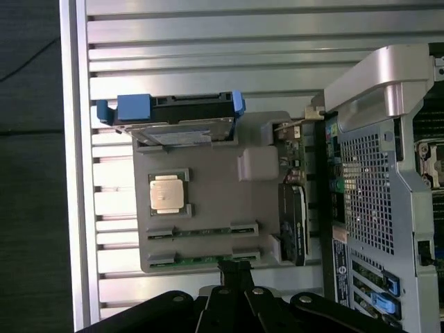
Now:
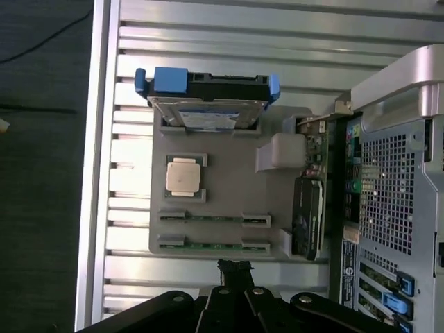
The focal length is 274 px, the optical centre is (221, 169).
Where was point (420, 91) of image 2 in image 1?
[385, 92]
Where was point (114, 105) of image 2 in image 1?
[92, 128]
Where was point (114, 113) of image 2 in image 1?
[93, 137]
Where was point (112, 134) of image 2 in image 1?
[93, 158]
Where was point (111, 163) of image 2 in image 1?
[94, 187]
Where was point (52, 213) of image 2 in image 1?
[52, 234]
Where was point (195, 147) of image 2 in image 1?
[176, 163]
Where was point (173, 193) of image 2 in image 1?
[158, 212]
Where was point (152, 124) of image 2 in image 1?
[131, 144]
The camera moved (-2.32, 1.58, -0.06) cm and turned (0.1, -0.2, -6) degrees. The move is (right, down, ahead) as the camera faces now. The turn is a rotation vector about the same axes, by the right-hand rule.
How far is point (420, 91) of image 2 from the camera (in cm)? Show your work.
Same point in image 1: (385, 92)
Lens distortion: small
With the camera's turn undone = (385, 92) rotated by (-0.1, 0.2, 6) degrees = (393, 110)
Disparity in x = 393 - 420 = -27 px
Pixels from centre = 393 - 221 = 172 px
Depth = (focal length * move right - pixels from centre * move ahead) / disparity = (274 * (-2.32) - 172 * (-0.06)) / (-27) = (-635.68 - (-10.32)) / (-27) = -625.36 / (-27) = 23.2 cm
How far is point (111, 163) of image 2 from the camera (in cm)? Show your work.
Same point in image 1: (94, 187)
Lens distortion: small
With the camera's turn undone = (94, 187) rotated by (-0.1, 0.2, 6) degrees = (94, 174)
Disparity in x = 94 - 111 = -17 px
Pixels from centre = 94 - 221 = -127 px
Depth = (focal length * move right - pixels from centre * move ahead) / disparity = (274 * (-2.32) - (-127) * (-0.06)) / (-17) = (-635.68 - 7.62) / (-17) = -643.3 / (-17) = 37.8 cm
